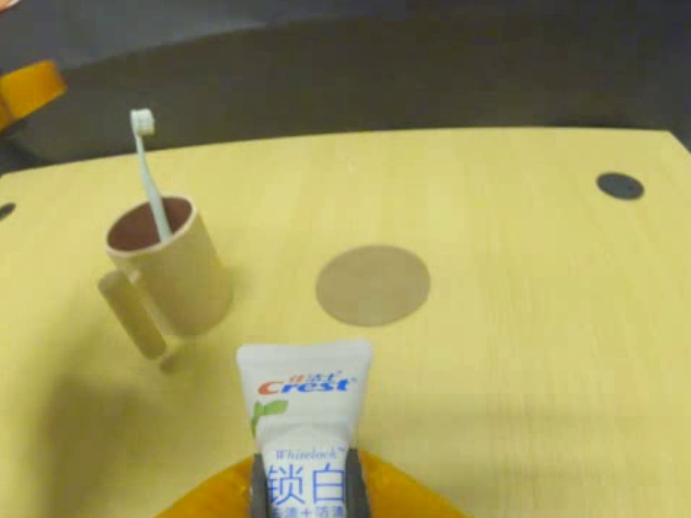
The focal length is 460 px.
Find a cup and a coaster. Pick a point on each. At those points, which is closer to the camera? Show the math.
Cup: at (167, 280), depth ≈ 31.3 cm
Coaster: at (373, 280), depth ≈ 36.9 cm
Compare the depths: 31.3 < 36.9
Answer: cup
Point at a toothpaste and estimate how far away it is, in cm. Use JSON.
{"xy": [302, 382], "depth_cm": 15.1}
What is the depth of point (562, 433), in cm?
23.9
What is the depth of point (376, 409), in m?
0.281
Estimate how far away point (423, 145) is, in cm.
52.2
